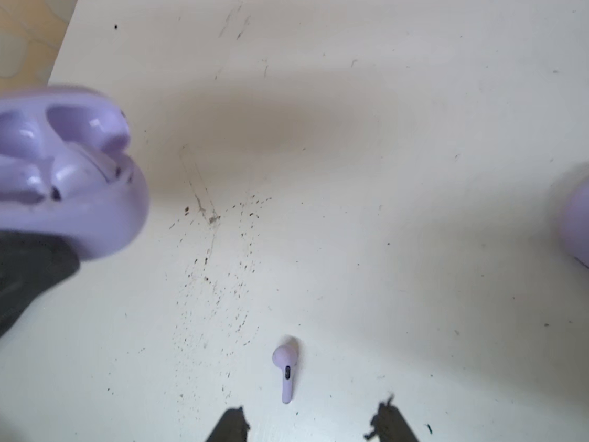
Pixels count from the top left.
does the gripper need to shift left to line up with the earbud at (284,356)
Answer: yes
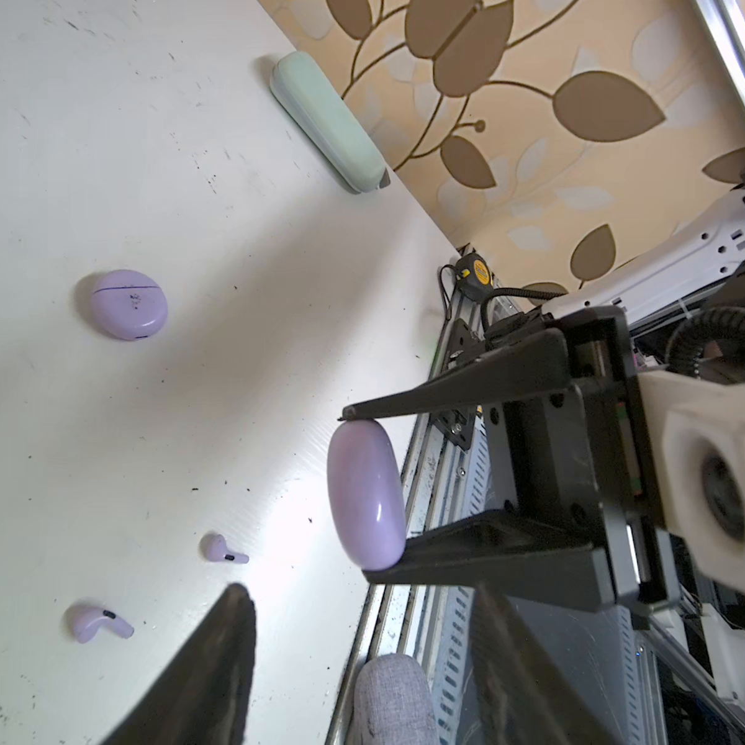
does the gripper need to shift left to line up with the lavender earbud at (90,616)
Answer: yes
